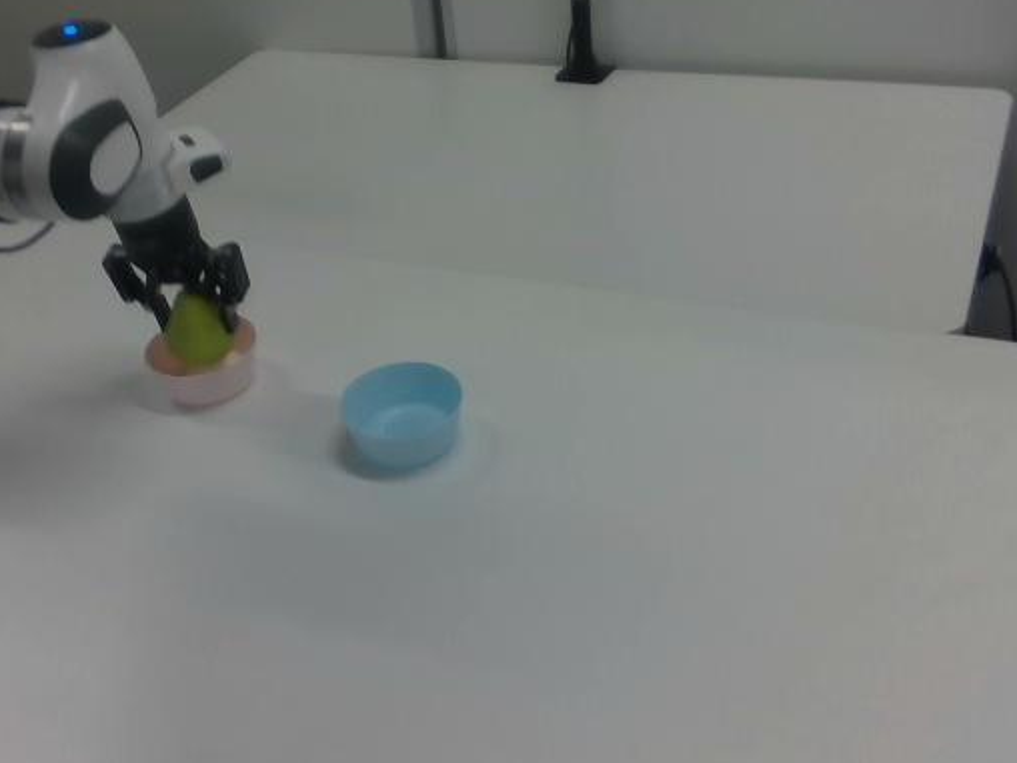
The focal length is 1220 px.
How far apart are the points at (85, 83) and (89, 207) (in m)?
0.104
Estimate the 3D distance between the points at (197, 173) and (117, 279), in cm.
16.6
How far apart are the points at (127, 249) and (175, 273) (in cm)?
5.4
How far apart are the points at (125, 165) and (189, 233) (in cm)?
14.9
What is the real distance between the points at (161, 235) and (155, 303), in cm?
12.6
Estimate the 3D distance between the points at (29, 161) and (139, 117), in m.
0.122
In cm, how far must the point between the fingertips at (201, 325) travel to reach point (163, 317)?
4.0
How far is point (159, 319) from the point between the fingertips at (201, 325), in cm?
4.4
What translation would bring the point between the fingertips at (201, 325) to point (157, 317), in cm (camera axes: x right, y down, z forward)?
-4.4, -0.8, -1.2
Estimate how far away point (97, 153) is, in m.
1.000
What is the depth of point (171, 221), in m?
1.148
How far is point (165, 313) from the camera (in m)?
1.273
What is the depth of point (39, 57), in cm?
102.1
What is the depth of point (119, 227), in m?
1.149
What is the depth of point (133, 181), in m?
1.097
